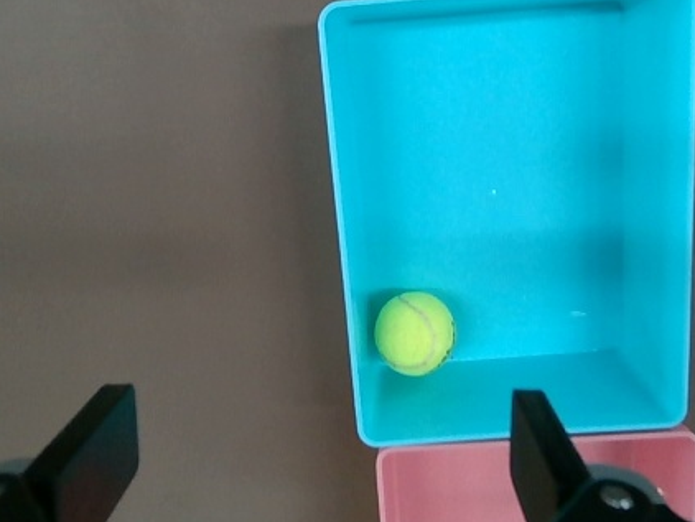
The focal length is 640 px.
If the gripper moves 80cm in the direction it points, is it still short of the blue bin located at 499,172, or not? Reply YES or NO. NO.
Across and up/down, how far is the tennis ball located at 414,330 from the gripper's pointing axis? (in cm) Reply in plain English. It's 4.7cm right and 10.0cm down in the gripper's frame.
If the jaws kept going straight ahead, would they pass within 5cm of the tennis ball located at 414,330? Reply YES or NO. NO.
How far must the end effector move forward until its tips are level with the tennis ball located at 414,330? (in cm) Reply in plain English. 32.1cm from the fingertips.
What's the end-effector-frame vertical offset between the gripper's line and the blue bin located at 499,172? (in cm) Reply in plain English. Offset is 1.8cm up.
